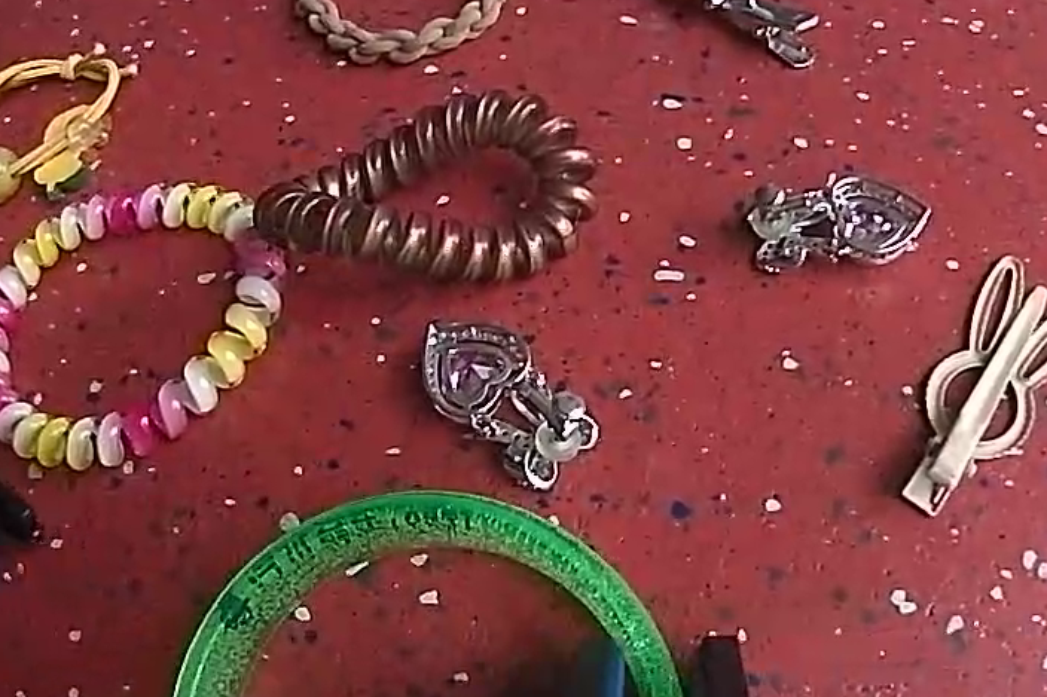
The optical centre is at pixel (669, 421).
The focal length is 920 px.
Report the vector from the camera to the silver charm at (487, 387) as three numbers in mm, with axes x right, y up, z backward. [-26, 9, -145]
